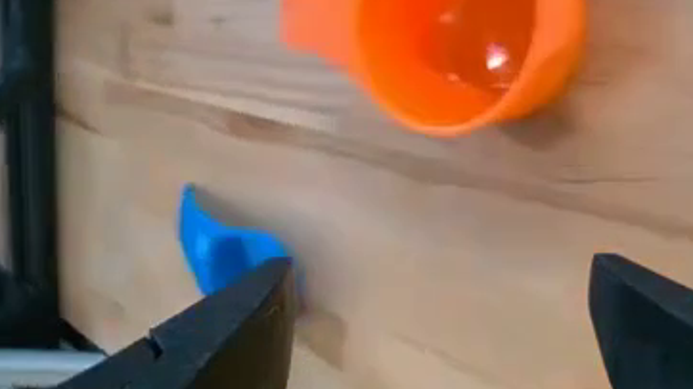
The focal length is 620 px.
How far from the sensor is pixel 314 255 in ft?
1.123

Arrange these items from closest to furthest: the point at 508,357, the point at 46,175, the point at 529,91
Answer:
the point at 529,91, the point at 508,357, the point at 46,175

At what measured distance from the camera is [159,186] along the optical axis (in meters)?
0.449

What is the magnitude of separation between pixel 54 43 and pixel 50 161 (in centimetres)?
10.5

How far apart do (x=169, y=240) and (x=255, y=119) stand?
0.137 m

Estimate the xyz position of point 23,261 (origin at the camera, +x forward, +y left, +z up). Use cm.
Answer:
(59.9, 30.0, -6.2)

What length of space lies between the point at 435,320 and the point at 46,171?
42.6cm

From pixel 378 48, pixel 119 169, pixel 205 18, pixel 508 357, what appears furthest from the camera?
pixel 119 169

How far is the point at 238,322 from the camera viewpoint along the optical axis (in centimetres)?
7.8

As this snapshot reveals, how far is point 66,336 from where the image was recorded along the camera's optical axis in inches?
23.99

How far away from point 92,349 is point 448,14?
465 mm

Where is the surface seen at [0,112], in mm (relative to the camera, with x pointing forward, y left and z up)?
(533, 288, 69)

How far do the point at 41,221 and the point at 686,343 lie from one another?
598 mm

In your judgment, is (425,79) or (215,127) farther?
(215,127)

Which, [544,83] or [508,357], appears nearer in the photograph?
[544,83]

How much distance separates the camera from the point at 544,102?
0.231 m

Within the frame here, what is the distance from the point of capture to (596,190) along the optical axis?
226mm

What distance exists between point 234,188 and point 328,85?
0.105m

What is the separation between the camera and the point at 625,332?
0.295 ft

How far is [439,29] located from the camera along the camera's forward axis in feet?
0.835

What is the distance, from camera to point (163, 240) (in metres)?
0.455

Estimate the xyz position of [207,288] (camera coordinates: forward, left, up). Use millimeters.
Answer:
(367, 80, -54)

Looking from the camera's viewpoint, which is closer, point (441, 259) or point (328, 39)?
point (328, 39)
